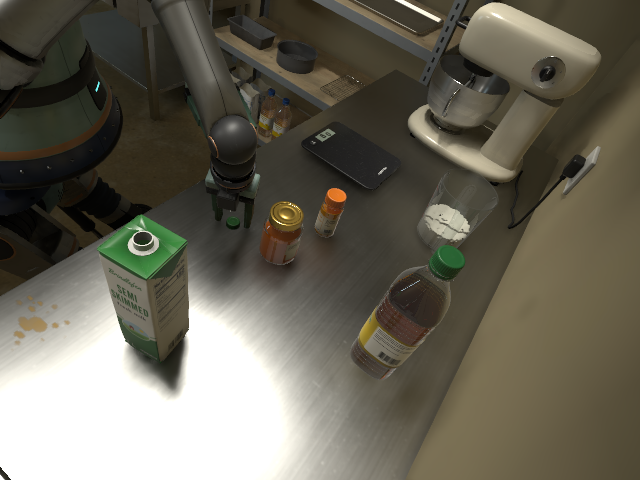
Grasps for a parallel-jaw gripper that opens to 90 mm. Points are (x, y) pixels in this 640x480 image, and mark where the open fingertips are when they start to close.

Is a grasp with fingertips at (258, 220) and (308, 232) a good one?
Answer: Yes

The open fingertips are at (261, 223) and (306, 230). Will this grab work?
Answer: Yes

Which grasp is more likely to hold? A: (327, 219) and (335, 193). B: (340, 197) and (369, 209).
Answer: A

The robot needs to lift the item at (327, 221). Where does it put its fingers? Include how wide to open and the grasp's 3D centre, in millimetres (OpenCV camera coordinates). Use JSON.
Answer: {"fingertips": [[317, 202], [347, 212]], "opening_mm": 61, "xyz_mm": [25, -63, 771]}

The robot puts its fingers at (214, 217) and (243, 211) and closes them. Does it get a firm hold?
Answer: No

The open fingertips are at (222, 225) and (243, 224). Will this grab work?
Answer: No

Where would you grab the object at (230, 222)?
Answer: [[217, 226], [247, 221]]

